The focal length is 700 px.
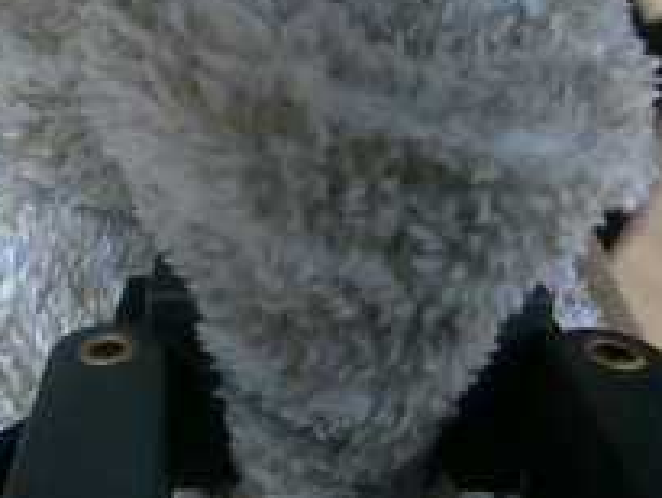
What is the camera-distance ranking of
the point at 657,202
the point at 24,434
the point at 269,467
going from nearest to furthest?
the point at 24,434 < the point at 269,467 < the point at 657,202

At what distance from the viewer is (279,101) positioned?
0.237 feet

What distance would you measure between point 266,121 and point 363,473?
4.0 cm

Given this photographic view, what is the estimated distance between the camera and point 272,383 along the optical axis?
75mm

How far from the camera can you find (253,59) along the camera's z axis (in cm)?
7.4

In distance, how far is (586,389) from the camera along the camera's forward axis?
0.070 metres

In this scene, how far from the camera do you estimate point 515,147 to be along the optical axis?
74mm

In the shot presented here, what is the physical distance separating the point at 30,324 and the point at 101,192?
0.069 ft

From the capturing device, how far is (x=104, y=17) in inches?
3.03

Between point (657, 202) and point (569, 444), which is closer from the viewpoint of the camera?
point (569, 444)

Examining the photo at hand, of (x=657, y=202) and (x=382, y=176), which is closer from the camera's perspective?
(x=382, y=176)

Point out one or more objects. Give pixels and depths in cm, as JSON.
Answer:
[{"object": "cloth", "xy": [340, 130], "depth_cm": 7.2}]

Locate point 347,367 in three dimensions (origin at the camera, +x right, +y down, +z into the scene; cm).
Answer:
(0.1, 1.2, 7.5)

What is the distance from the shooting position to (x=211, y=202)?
0.074 metres

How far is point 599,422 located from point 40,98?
75 mm

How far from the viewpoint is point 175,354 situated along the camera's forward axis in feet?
0.257

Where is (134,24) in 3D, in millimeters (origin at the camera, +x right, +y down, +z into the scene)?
(-22, -25, 76)
